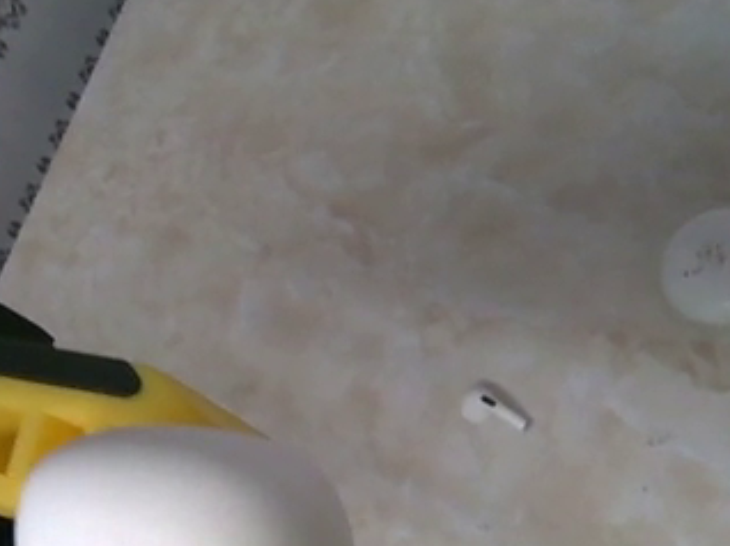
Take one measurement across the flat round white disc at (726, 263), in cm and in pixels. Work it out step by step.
Real size ≈ 5.0 cm
Endpoints: (726, 207), (726, 324)
Size in pixels = 324 − 207 = 117 px
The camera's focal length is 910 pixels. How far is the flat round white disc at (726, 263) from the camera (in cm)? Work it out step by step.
Distance from the camera = focal length × real size / size in pixels = 910 × 5.0 / 117 = 38.9 cm
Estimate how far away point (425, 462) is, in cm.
43.3
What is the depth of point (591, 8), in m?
0.455
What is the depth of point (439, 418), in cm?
43.5
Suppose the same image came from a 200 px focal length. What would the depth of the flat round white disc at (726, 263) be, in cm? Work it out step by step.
Distance from the camera = focal length × real size / size in pixels = 200 × 5.0 / 117 = 8.5 cm
